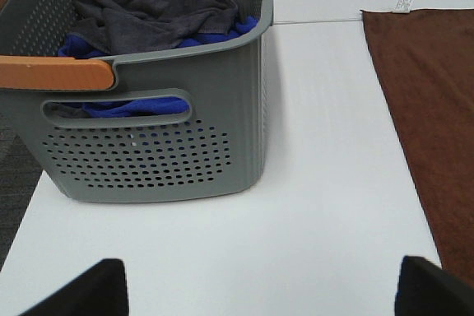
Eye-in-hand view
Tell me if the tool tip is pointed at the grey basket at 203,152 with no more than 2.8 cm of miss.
no

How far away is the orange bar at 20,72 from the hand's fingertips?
27.8 cm

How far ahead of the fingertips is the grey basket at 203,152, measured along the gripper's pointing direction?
27.8 cm

